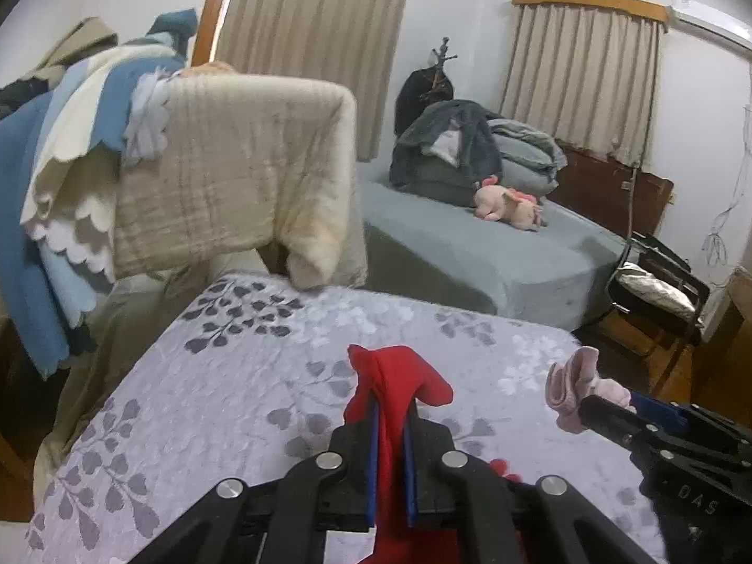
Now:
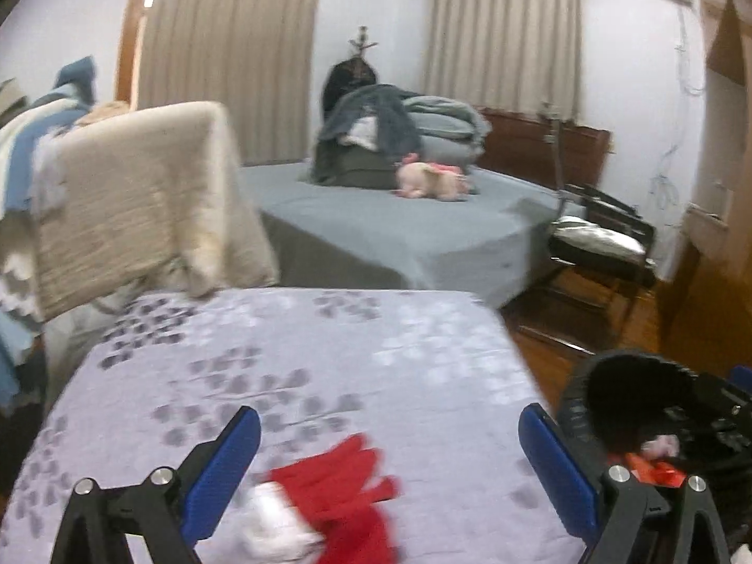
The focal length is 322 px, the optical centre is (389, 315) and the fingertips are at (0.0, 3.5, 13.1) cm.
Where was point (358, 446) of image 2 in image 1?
[503, 471]
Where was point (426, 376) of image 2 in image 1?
[545, 409]
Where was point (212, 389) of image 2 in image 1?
[337, 397]
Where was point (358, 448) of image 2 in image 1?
[503, 473]
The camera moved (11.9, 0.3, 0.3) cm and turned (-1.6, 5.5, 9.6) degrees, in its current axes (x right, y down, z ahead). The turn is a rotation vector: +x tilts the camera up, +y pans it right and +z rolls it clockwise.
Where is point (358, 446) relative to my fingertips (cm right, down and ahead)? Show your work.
Match in image 1: (503, 471)
Lens distortion: too large to triangulate
Estimated depth ≈ 25.2 cm
Right of the camera ≈ -2.5 cm
Down from the camera ≈ 10.9 cm
Offset = (right, down, depth) - fingertips = (-2.5, 10.9, 25.2) - (0.0, 3.5, 13.1) = (-2.5, 7.4, 12.1) cm
Would closing now pinch that exact spot? no
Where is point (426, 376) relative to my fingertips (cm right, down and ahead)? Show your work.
Match in image 1: (545, 409)
Lens distortion: too large to triangulate
Estimated depth ≈ 33.8 cm
Right of the camera ≈ 4.0 cm
Down from the camera ≈ 6.5 cm
Offset = (right, down, depth) - fingertips = (4.0, 6.5, 33.8) - (0.0, 3.5, 13.1) = (4.0, 3.0, 20.7) cm
Would closing now pinch that exact spot? no
